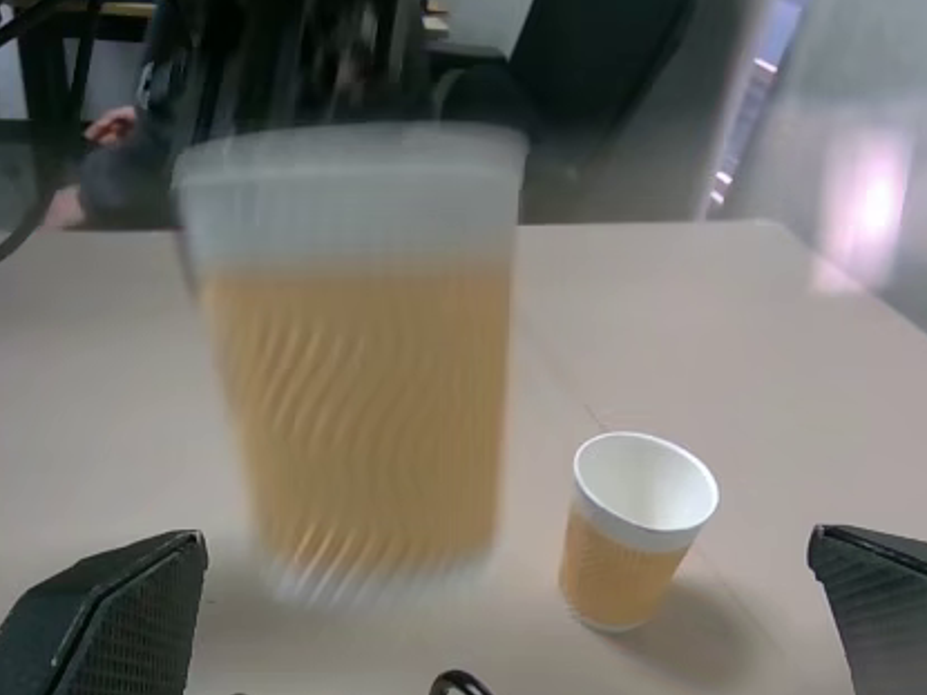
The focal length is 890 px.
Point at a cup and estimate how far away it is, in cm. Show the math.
Position in the image: (644, 499)
Edges: (626, 629), (652, 437)
Span in the image = sqrt((652 - 626)**2 + (629 - 437)**2) = 194 px
Real span ~ 10.1 cm
Depth = focal length * real span / span in the image = 890 * 10.1 / 194 = 46.3 cm
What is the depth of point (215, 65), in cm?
19.1
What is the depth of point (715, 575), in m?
0.504
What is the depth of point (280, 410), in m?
0.167
